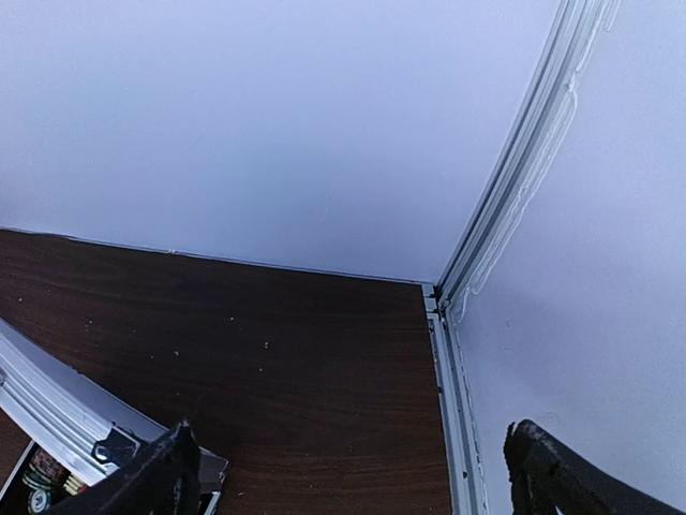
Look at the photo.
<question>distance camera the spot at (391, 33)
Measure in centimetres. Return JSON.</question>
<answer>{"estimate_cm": 31.3}</answer>
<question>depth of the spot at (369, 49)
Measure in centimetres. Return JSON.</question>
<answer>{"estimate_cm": 32.6}</answer>
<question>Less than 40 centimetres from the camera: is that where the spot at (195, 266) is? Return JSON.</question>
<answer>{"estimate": false}</answer>
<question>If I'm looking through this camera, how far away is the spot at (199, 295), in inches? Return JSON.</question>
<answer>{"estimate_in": 18.2}</answer>
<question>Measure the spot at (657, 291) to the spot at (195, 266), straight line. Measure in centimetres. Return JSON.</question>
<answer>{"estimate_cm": 53.7}</answer>
